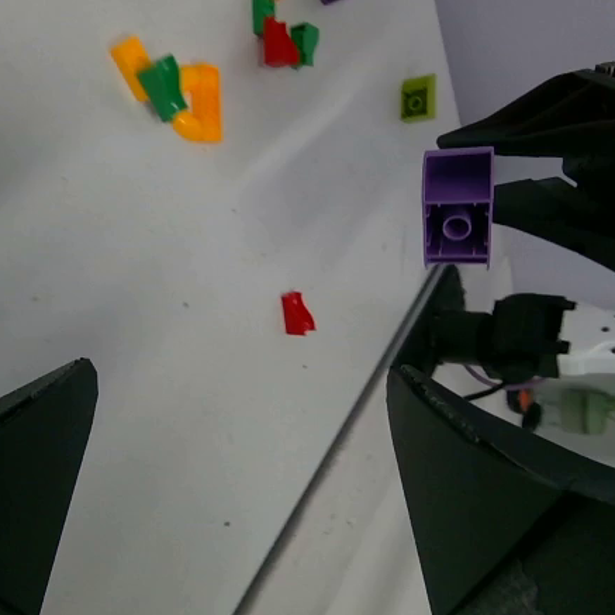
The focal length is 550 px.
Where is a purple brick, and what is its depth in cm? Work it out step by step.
Location: (458, 176)
Opposite edges: (458, 149), (458, 263)
Span in pixels = 263 - 149 = 114 px
Actual span: about 5.4 cm
Depth = focal length * actual span / span in pixels = 550 * 5.4 / 114 = 26.1 cm
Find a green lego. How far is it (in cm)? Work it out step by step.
Location: (161, 82)
Opposite edges: (154, 65), (180, 111)
Span in pixels = sqrt((180 - 154)^2 + (111 - 65)^2) = 53 px
Actual span: about 2.8 cm
Depth = focal length * actual span / span in pixels = 550 * 2.8 / 53 = 29.1 cm
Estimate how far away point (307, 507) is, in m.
0.471
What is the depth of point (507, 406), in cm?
94.2
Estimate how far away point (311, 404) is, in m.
0.473
